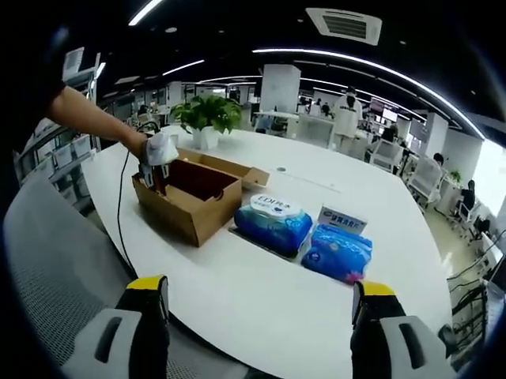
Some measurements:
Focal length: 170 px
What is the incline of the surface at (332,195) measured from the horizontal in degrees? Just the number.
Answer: 0
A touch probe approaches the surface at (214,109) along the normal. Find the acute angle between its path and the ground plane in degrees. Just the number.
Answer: 11
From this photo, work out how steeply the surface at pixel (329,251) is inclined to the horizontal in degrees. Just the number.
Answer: 52
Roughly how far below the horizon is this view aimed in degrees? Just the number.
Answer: 31
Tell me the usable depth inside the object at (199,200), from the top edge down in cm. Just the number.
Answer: 8.5
